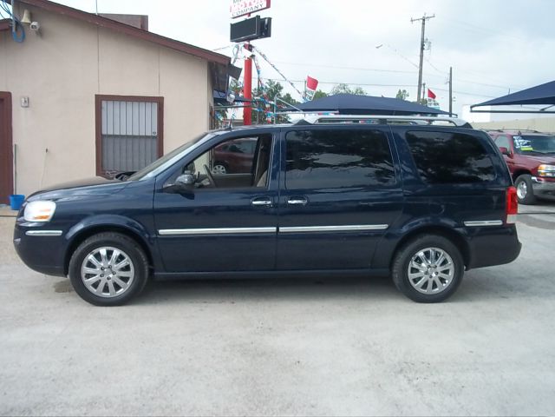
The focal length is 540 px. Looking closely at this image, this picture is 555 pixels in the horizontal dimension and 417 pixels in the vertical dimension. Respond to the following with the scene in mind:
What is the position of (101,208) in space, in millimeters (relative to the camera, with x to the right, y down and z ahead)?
(-1663, 4, 5055)

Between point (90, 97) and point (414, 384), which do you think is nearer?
point (414, 384)

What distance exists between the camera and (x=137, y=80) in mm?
10570

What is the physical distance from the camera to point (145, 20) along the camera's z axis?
17.5m

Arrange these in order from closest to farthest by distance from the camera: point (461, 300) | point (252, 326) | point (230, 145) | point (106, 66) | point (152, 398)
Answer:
1. point (152, 398)
2. point (252, 326)
3. point (461, 300)
4. point (230, 145)
5. point (106, 66)

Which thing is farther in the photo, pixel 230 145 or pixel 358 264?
pixel 230 145

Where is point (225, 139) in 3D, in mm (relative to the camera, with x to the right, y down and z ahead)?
(-521, -685, 5324)

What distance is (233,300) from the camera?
555 cm

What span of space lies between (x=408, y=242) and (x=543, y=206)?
356 inches

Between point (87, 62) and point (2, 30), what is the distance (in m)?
1.56

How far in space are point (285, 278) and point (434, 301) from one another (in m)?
1.60

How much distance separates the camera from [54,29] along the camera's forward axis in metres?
10.3

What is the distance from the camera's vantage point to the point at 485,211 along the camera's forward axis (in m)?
5.49

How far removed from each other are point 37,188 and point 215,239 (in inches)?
266

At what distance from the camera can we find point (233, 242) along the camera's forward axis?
520cm

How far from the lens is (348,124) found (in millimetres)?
5488

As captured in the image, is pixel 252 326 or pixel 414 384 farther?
pixel 252 326

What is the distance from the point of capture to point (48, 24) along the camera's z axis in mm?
10266

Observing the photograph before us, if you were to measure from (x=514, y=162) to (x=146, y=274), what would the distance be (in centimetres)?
1093

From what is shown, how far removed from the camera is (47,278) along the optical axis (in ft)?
20.5

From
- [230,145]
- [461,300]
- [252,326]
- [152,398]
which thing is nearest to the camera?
[152,398]

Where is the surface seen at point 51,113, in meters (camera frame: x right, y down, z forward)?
(-4.40, -1.85, 10.45)

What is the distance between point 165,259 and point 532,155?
10.9m
